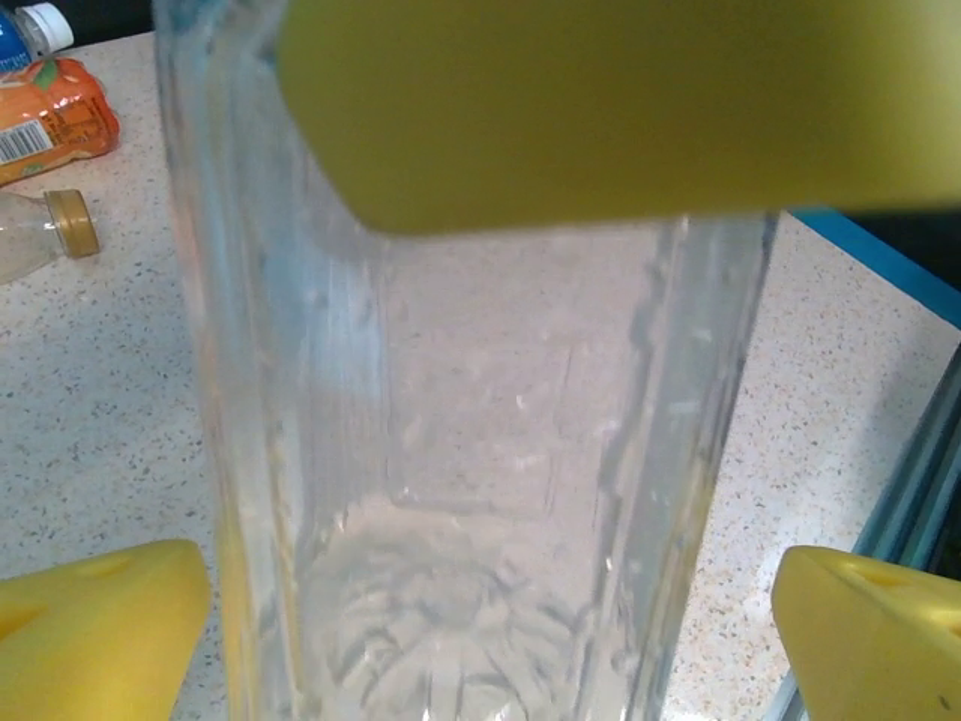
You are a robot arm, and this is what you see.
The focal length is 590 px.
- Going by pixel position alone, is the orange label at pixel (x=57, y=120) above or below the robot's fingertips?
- Above
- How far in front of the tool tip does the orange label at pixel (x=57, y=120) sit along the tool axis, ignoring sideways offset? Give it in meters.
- Around 0.338 meters
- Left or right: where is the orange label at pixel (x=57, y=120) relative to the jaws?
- Left
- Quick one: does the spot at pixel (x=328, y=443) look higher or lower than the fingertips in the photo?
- Higher
